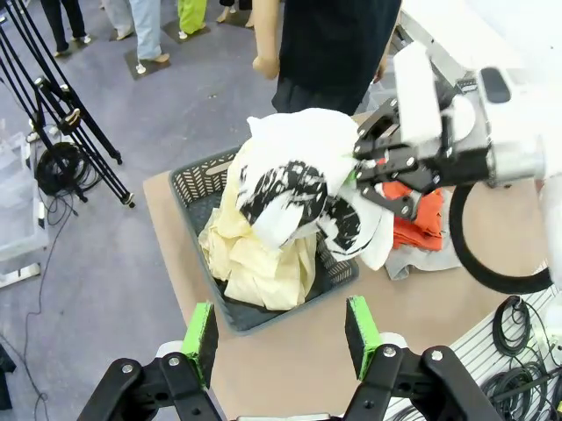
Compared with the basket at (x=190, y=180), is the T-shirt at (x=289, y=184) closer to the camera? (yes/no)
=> yes
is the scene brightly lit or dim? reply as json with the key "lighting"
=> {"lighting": "bright"}
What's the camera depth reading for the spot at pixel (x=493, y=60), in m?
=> 1.04 meters
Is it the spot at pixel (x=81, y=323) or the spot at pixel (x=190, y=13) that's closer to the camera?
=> the spot at pixel (x=81, y=323)
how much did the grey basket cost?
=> can't tell from the photo
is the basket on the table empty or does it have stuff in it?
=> it has pale yellow fabric in it.
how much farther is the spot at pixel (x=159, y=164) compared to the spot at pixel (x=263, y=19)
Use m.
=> 0.88 meters
